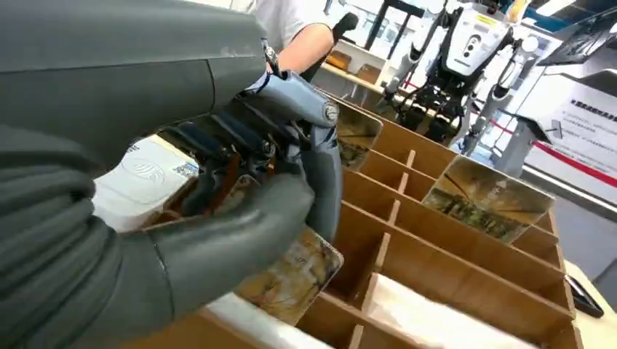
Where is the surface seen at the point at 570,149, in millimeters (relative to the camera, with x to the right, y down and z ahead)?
(2140, -223, 2564)

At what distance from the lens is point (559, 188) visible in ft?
8.128

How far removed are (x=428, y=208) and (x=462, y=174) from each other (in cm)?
2.5

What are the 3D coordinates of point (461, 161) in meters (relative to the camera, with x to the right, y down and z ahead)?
(0.073, -0.007, 0.153)

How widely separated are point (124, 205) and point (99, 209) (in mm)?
13

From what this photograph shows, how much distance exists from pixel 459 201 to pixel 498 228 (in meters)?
0.024

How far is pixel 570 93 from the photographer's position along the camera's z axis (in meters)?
2.550

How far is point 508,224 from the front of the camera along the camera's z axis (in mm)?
157

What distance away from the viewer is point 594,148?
251.6 cm

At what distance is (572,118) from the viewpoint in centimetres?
255.0

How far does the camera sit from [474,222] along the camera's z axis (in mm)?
161

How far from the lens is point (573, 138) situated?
2.553 meters

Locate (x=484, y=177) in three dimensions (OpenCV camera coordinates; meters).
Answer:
(0.084, 0.001, 0.152)

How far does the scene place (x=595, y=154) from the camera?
251.4cm

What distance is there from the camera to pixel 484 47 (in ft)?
4.489
